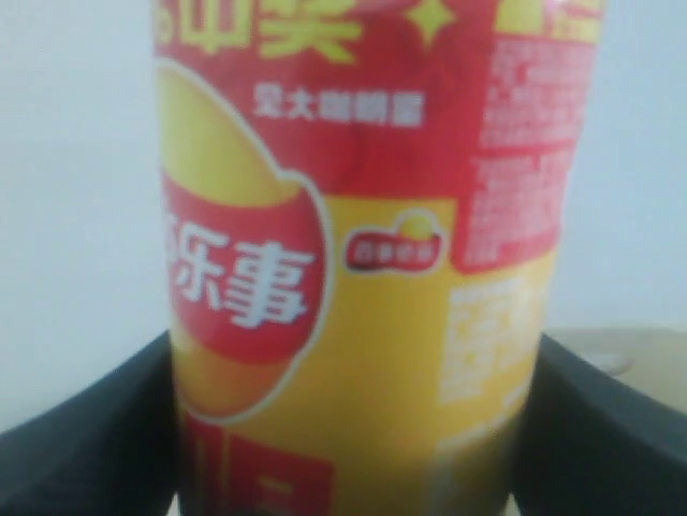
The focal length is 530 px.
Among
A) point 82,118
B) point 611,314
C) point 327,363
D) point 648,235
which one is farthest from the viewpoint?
point 611,314

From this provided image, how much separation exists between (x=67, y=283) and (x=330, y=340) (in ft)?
0.857

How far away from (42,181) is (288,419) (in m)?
0.223

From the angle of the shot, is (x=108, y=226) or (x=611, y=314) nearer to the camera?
(x=108, y=226)

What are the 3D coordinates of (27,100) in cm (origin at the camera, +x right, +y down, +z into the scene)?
(-13.4, -5.7, 22.9)

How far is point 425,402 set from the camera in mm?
71

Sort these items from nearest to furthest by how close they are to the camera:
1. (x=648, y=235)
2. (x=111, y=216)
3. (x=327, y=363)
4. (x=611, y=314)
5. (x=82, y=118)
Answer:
(x=327, y=363) → (x=82, y=118) → (x=111, y=216) → (x=648, y=235) → (x=611, y=314)

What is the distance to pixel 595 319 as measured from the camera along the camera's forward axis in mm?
357

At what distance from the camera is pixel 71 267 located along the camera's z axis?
0.916ft

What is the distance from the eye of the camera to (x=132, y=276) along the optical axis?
288 millimetres

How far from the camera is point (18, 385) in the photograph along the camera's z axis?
0.328 m

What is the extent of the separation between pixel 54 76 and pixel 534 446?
23.0 cm

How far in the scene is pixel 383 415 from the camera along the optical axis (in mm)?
71

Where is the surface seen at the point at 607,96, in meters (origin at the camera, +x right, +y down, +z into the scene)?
(0.121, -0.062, 0.242)

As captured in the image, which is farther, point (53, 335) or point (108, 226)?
point (53, 335)

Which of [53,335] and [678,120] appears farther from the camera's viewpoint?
[53,335]

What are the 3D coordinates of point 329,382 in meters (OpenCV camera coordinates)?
(-0.002, 0.020, 0.070)

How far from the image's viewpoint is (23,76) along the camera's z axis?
0.226 metres

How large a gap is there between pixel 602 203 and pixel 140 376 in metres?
0.266

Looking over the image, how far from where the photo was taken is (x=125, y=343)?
12.62 inches

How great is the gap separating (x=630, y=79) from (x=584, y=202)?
2.76 inches

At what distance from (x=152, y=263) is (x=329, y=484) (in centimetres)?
23.6

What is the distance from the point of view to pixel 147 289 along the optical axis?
0.974 feet
